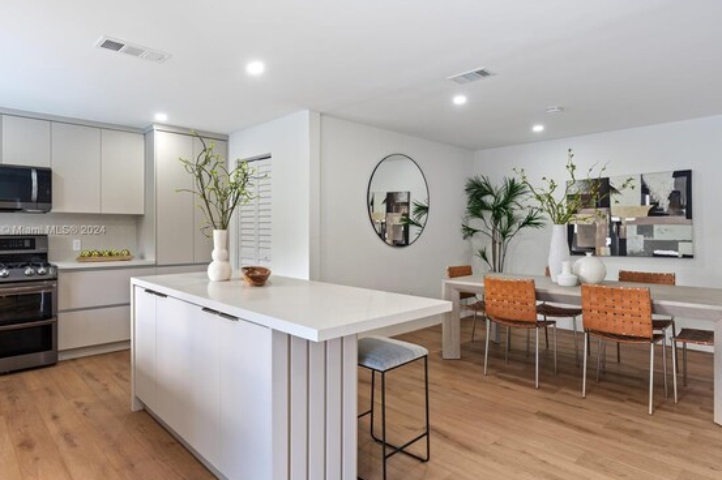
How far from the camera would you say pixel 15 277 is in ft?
12.6

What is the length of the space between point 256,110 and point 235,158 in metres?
1.16

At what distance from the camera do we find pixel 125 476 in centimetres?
224

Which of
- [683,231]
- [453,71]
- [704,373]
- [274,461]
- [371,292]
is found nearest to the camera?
[274,461]

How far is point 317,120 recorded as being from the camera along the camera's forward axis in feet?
14.3

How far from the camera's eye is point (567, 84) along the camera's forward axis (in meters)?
3.52

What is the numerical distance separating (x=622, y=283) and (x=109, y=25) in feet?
14.0

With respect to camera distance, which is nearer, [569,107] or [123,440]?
[123,440]

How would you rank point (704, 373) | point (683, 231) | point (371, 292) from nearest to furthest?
point (371, 292)
point (704, 373)
point (683, 231)

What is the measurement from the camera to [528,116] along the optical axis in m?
4.54

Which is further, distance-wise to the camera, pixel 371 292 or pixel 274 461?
pixel 371 292

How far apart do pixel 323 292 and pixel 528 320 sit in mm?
2021

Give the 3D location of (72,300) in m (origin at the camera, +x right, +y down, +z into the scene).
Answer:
(-2.76, 0.58, 4.20)

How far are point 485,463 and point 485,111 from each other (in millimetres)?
3199

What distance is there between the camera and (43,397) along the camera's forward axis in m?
3.31

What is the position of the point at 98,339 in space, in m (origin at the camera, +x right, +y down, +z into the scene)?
(-2.60, 0.99, 4.37)

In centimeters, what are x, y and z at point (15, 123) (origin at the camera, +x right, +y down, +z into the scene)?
(-328, -111, 413)

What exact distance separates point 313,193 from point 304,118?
0.75 m

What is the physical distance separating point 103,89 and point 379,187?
2.84 metres

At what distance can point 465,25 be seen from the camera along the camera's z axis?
8.21ft

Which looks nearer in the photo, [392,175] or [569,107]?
[569,107]

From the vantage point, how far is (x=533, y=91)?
12.2 feet

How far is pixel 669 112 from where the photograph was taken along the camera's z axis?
4370 mm
